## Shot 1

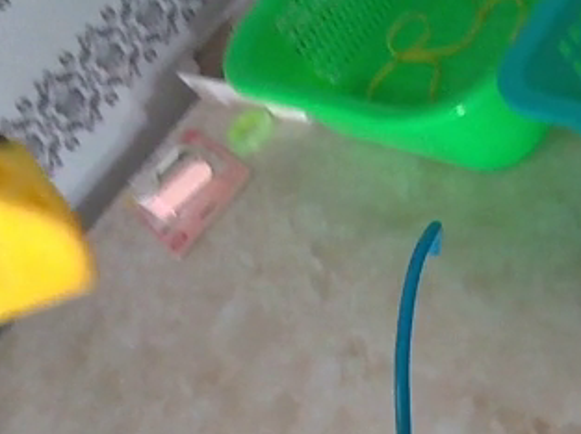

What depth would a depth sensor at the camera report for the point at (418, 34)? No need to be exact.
I'd say 576 millimetres.
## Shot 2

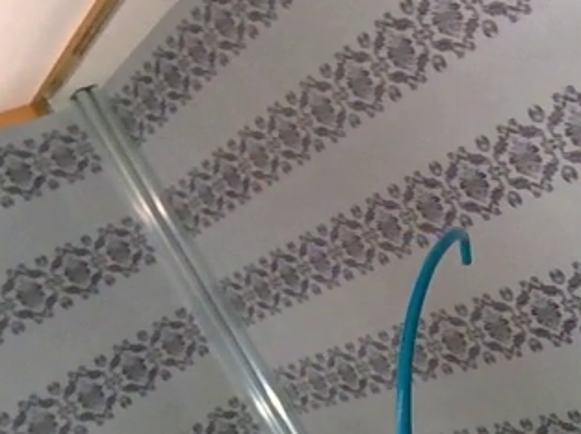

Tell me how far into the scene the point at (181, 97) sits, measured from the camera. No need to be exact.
Maybe 881 millimetres.
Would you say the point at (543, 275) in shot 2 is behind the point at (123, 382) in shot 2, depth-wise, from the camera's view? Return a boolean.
false
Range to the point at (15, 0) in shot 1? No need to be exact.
Somewhere near 699 millimetres.
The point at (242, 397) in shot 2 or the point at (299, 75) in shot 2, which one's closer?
Closer: the point at (299, 75) in shot 2
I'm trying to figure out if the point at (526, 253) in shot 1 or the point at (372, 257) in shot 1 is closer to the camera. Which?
The point at (526, 253) in shot 1 is the nearer one.
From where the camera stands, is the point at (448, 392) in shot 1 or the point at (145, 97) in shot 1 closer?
The point at (448, 392) in shot 1 is nearer.
